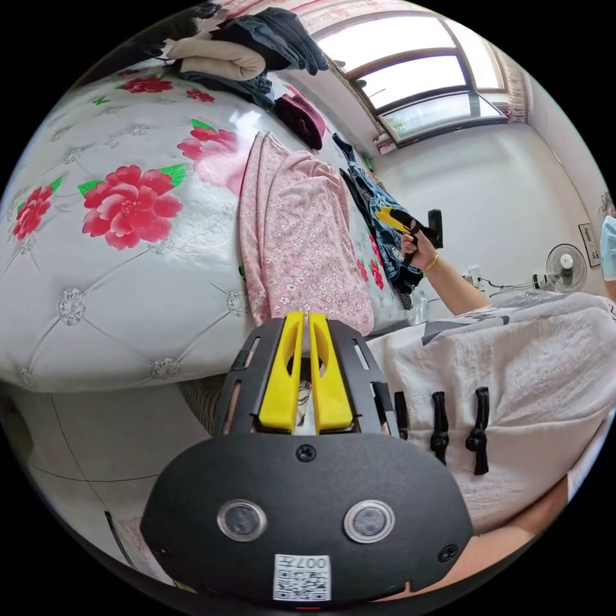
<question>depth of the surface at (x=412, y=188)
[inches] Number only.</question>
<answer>59.7</answer>
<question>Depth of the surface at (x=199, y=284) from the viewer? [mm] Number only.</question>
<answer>182</answer>
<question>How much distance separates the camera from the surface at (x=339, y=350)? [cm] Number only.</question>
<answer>9.1</answer>
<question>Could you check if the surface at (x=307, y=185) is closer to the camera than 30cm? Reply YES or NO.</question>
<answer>NO</answer>
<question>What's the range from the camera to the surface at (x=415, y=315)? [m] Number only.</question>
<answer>1.257</answer>
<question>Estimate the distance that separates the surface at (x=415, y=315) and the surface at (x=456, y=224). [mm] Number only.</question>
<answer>1066</answer>
